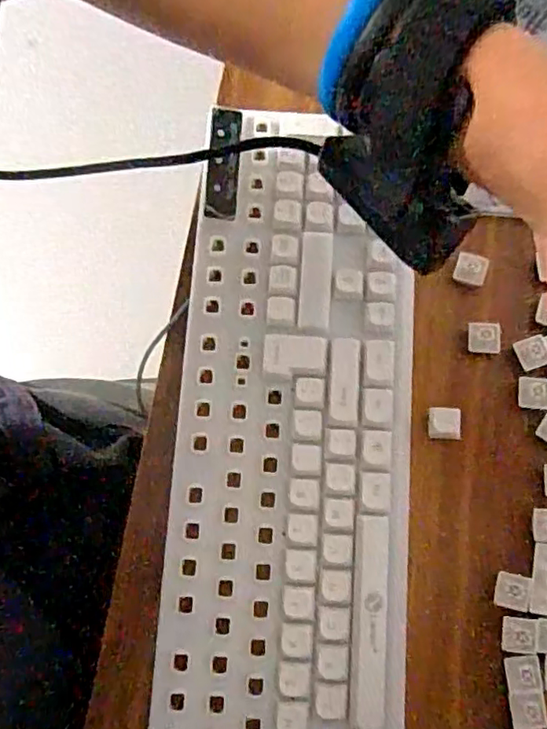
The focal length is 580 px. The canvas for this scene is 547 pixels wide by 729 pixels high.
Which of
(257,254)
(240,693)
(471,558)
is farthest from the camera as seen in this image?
(257,254)

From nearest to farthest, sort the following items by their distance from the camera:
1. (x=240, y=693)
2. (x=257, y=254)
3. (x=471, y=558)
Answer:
1. (x=240, y=693)
2. (x=471, y=558)
3. (x=257, y=254)

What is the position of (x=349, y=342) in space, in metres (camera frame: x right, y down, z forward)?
(0.043, -0.010, 0.330)

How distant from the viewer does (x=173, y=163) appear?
32.8 centimetres

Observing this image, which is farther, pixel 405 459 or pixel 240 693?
pixel 405 459

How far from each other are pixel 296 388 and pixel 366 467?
5.8 cm

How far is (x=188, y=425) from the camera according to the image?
1.050 feet

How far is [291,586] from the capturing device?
0.952 feet

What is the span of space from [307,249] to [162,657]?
23.7 centimetres

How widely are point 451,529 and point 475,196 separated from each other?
0.639 feet

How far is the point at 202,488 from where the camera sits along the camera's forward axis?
1.011ft

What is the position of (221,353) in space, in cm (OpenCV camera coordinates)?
(-2.9, -0.3, 33.4)

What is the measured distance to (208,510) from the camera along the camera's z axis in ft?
0.999

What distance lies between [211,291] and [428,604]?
0.705ft

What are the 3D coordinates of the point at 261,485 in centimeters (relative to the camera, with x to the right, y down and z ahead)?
(-0.6, 6.8, 30.9)

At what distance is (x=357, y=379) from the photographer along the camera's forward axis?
325 millimetres

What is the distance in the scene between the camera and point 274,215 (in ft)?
1.168

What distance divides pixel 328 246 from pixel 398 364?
0.080 metres

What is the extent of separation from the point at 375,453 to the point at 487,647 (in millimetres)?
120

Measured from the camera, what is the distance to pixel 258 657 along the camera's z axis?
10.99 inches

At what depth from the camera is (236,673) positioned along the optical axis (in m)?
0.277

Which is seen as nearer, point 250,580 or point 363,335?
point 250,580

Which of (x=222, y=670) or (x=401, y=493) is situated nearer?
(x=222, y=670)
